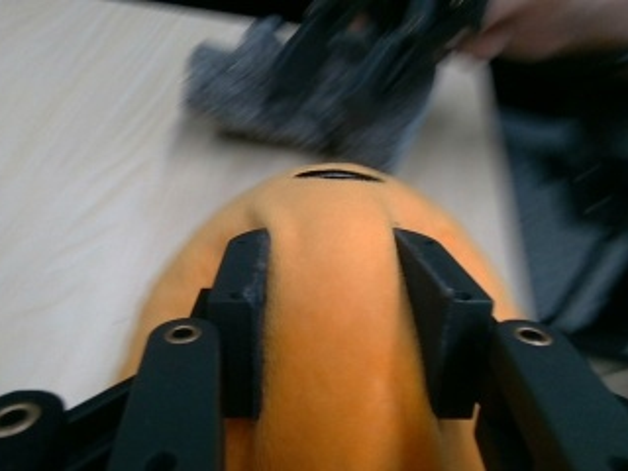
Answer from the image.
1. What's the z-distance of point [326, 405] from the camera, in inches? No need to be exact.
3in
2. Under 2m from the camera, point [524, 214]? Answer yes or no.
yes
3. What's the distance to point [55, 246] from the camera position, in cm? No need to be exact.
23cm
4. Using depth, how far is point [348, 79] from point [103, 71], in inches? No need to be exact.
8in
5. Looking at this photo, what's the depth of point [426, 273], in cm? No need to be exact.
9cm
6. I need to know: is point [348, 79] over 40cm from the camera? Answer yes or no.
no
